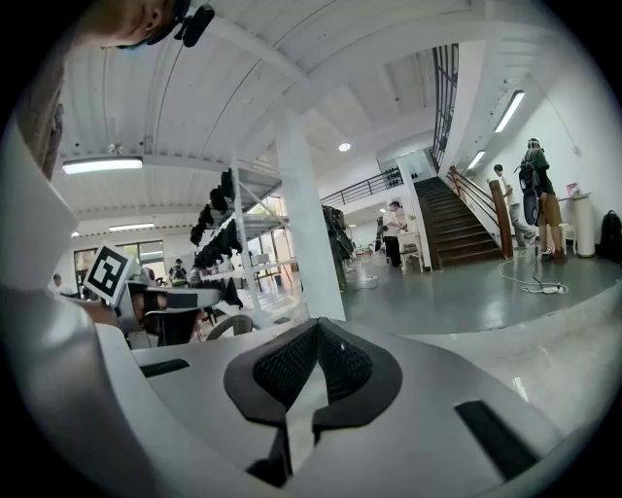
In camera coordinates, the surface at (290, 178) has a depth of 1.061 metres.
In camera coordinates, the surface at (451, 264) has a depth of 1.791 metres.
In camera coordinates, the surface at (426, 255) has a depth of 1.953 metres.
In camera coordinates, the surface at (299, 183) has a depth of 1.025 metres.
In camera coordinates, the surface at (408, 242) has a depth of 2.307 metres.
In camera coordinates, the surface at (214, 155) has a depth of 1.538 metres.
